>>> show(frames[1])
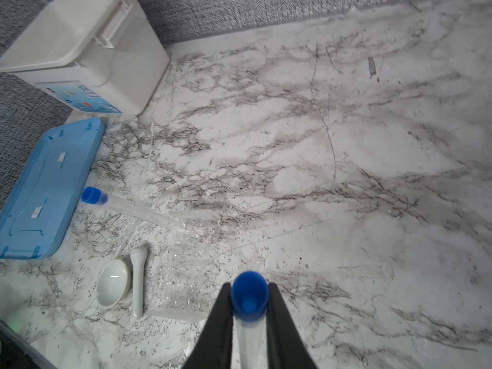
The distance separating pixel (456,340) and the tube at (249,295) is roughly 254 mm.
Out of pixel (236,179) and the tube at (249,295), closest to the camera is the tube at (249,295).
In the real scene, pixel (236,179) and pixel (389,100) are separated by 267 mm, point to point.
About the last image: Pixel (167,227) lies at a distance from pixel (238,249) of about 139 mm.
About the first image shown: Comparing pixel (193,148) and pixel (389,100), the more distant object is pixel (193,148).
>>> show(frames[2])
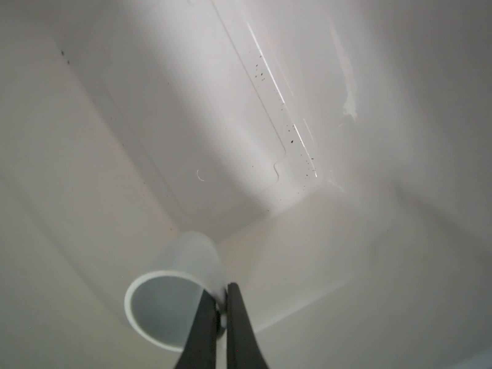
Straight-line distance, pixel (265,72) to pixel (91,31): 182 mm.
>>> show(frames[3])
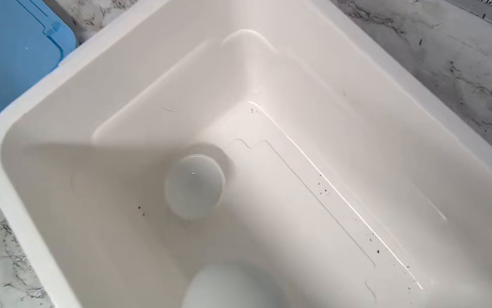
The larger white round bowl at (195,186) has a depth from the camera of 367 mm.
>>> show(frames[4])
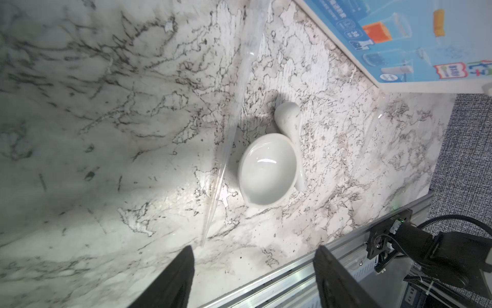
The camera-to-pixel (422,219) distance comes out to 558 mm.
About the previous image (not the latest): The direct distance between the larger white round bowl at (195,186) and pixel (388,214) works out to 200 mm.
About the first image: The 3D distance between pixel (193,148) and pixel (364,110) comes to 308 mm.
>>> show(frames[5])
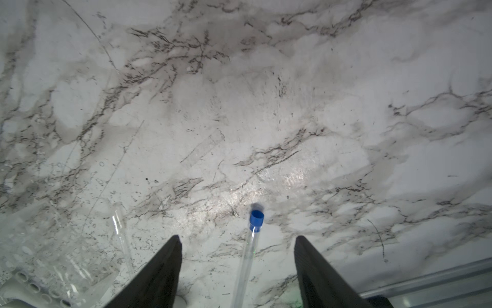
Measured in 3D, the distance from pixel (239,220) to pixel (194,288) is 120 mm.
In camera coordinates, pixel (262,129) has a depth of 179 mm.
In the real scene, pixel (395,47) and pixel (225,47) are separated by 153 mm, point to point.
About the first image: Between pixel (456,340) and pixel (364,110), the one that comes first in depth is pixel (456,340).
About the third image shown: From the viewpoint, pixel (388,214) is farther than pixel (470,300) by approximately 45 mm.
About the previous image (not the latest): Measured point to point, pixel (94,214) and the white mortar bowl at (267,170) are 132 mm apart.
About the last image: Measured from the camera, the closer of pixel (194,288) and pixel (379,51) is pixel (379,51).
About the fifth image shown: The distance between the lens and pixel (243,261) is 221 mm.
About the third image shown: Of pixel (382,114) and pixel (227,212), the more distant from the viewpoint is pixel (227,212).
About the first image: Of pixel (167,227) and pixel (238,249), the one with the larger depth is pixel (167,227).
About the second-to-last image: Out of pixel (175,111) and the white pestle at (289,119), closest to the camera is pixel (175,111).
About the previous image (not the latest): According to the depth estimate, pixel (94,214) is 113 mm from the camera.
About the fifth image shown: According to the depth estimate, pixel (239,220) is 207 mm from the camera.
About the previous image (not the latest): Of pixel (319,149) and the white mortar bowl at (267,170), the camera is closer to the white mortar bowl at (267,170).
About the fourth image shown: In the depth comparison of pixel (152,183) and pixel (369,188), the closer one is pixel (152,183).
